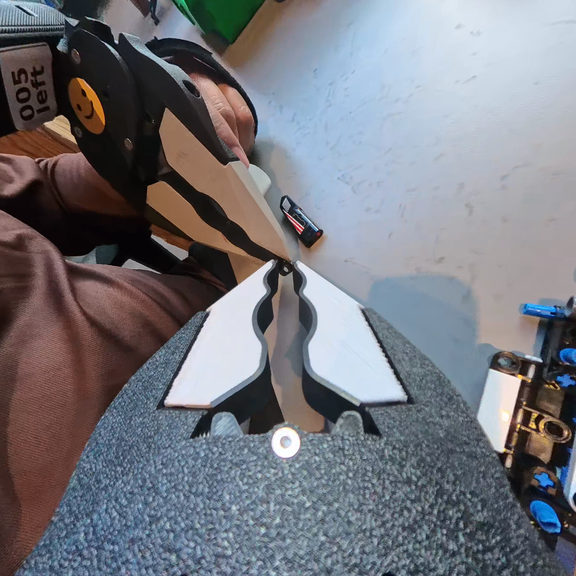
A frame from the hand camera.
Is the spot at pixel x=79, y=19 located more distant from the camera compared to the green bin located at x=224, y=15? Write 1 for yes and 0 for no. 0
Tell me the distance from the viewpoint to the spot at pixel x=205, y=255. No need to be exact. 38 centimeters.
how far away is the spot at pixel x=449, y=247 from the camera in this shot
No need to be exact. 12 centimeters.
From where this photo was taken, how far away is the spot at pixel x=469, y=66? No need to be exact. 14 centimeters.
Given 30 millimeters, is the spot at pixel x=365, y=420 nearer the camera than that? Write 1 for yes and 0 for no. 0
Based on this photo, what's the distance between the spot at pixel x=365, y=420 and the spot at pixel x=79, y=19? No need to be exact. 21 centimeters.
